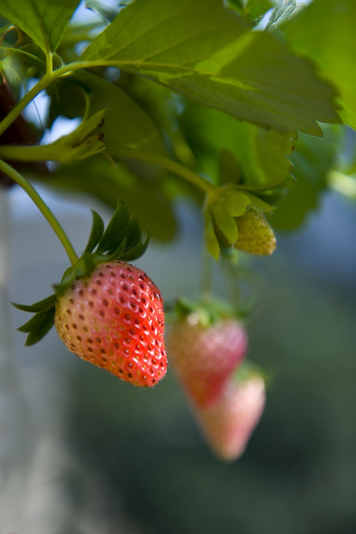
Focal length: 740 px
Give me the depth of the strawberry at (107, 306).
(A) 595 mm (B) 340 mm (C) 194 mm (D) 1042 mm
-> (C)
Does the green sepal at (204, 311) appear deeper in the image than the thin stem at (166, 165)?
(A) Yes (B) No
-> (A)
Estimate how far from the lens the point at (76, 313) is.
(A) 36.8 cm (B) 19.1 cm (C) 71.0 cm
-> (B)
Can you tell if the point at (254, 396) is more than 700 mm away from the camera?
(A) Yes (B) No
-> (B)
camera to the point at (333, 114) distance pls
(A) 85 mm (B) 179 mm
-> (B)
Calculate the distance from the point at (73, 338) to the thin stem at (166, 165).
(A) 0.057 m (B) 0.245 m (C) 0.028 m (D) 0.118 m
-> (A)
